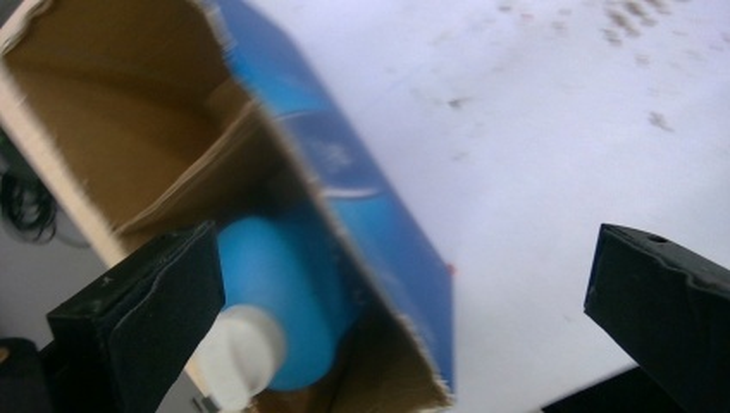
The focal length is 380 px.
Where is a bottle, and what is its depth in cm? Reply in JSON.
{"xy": [267, 348], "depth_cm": 13.6}
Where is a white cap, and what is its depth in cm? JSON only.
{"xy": [241, 348], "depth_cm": 13.2}
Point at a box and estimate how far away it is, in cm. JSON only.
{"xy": [159, 135], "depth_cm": 24.6}
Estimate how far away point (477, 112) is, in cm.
29.0
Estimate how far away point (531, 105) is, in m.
0.28
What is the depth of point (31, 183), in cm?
118.5
